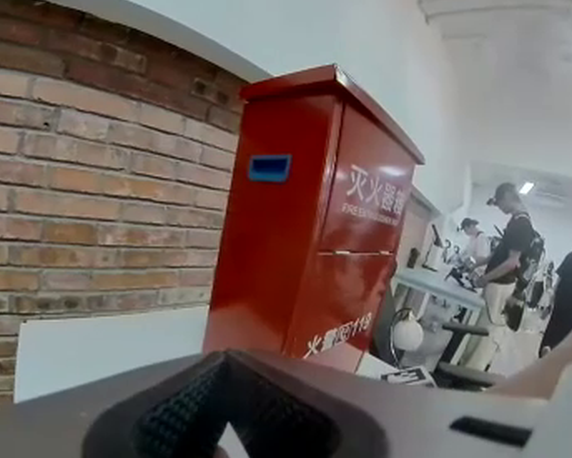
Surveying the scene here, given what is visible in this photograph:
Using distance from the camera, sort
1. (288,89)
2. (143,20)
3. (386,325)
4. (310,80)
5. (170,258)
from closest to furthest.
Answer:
1. (310,80)
2. (288,89)
3. (143,20)
4. (170,258)
5. (386,325)

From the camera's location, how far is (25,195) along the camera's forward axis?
1.077 feet

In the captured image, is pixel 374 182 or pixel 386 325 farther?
pixel 386 325

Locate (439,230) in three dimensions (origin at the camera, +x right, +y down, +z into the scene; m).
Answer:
(1.983, 0.025, 3.146)

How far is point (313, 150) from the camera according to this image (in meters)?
0.30

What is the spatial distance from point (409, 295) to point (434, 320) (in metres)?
0.83

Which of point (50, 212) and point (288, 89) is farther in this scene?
point (50, 212)

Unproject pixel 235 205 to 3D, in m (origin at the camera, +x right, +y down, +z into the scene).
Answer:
(-0.079, -0.037, 0.388)

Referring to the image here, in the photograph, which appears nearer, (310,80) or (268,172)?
(310,80)

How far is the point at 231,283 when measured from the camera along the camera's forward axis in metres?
0.38

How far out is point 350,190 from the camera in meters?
0.33

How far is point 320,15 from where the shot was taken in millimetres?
679

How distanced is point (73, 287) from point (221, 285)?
377mm

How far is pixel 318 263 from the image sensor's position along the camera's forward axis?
31.4 centimetres

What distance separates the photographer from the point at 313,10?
0.65 meters

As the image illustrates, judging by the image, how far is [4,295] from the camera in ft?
1.02

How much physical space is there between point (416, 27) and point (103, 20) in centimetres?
191.6

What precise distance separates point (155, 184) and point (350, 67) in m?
0.80

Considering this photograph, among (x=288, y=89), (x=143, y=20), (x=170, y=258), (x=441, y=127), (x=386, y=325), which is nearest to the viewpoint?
(x=288, y=89)

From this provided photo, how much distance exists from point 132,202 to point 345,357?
0.57m

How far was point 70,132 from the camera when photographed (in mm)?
375

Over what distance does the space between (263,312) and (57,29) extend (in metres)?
0.68

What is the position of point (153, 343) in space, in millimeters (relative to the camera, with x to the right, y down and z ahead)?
(-291, 269, 491)
